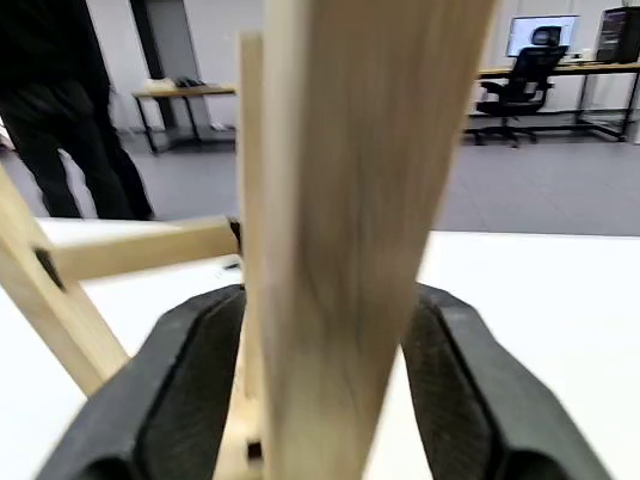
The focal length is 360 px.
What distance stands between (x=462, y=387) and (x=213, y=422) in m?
0.055

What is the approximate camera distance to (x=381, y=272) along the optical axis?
0.221ft

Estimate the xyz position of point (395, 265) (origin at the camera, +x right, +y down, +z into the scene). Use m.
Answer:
(0.014, 0.005, 0.067)

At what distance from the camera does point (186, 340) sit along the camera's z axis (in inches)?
2.77

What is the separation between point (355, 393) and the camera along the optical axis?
81mm

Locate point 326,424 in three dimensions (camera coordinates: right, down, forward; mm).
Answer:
(2, 44, 85)

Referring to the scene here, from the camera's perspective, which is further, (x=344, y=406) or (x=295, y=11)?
(x=344, y=406)

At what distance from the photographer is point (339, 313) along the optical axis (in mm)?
71

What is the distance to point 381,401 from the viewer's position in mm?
83

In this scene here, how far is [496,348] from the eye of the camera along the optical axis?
0.209ft

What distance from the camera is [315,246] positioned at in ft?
0.215

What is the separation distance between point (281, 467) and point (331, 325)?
0.150ft

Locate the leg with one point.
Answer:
(360, 174)

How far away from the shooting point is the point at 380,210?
63mm
